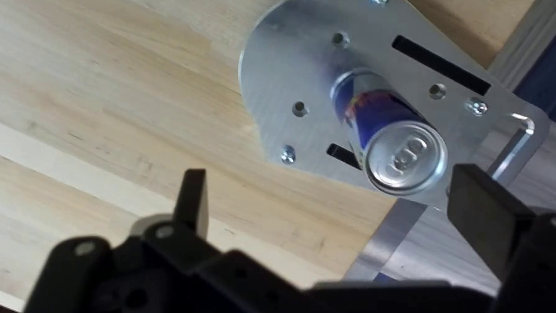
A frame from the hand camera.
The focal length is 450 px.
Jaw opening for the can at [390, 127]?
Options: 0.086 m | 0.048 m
0.048 m
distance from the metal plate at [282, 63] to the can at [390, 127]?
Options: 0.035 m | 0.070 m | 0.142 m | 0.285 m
0.142 m
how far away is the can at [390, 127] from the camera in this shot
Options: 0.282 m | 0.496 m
0.282 m
